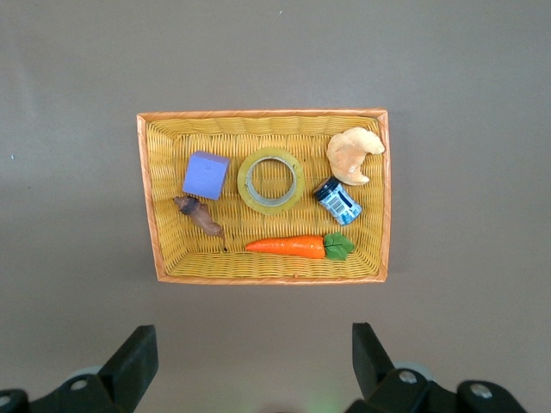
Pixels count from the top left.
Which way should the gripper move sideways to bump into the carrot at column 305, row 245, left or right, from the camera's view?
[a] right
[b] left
[a]

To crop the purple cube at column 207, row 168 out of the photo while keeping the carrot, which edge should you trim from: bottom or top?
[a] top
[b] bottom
[a]

